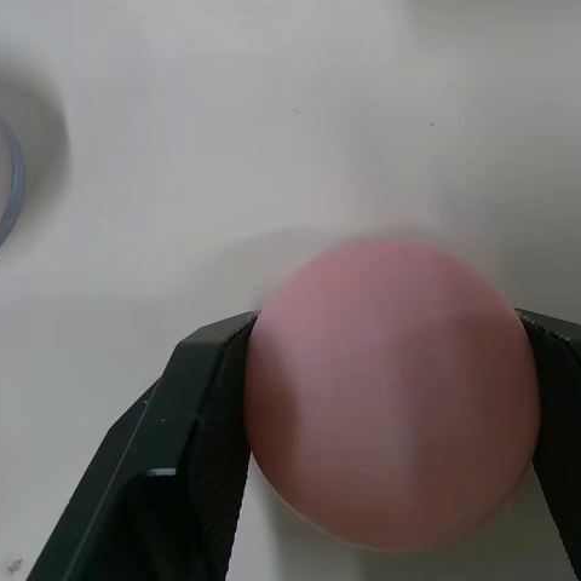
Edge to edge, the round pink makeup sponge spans five centimetres.
